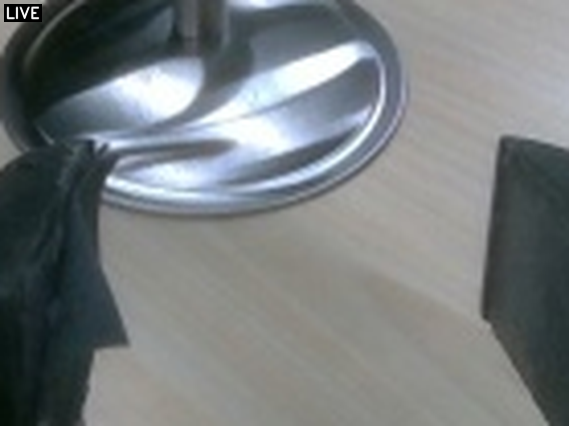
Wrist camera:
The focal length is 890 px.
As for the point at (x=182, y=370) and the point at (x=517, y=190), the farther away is the point at (x=182, y=370).
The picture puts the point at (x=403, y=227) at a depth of 28.1 cm.
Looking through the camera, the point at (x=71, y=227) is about 8.5 cm away.
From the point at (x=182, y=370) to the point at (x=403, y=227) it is 8.5 cm.
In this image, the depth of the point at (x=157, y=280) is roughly 25.9 cm.
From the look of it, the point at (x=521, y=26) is 35.8 cm from the camera.
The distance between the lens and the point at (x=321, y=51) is 32.5 cm.
